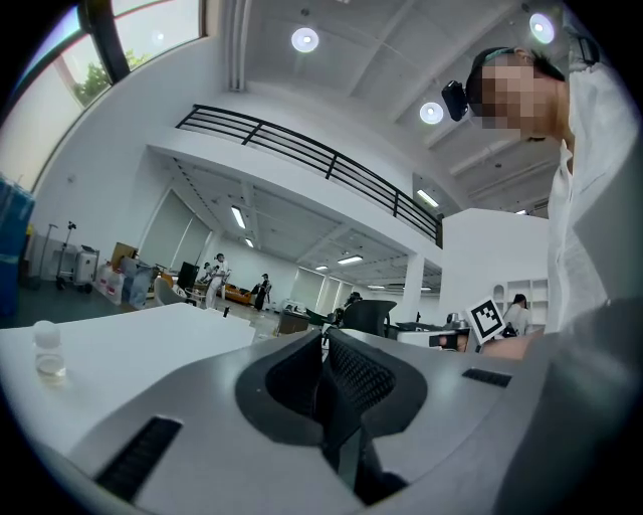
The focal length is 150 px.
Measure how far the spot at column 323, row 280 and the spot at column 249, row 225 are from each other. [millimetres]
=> Straight line: 3198 mm.
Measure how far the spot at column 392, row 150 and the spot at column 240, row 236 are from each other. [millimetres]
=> Straight line: 5700 mm.
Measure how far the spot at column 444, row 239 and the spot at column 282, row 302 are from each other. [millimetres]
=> Straight line: 5732 mm.
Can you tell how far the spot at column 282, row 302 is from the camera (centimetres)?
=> Estimated at 584.4 cm.
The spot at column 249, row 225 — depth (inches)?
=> The camera is 177.3 in from the spot at column 249, row 225.
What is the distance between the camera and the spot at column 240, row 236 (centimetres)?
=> Roughly 541.5 cm from the viewpoint.
